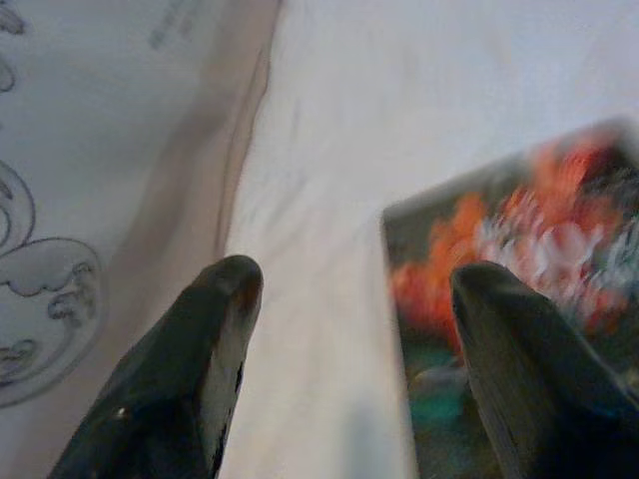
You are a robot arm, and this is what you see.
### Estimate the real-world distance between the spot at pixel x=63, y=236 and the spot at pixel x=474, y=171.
approximately 27.9 centimeters

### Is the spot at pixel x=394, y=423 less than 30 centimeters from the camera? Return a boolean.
true

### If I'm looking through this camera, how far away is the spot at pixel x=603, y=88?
approximately 26.5 centimeters

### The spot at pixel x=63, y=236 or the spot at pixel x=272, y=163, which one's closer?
the spot at pixel x=63, y=236

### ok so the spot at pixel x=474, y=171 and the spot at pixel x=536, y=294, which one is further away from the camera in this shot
the spot at pixel x=474, y=171

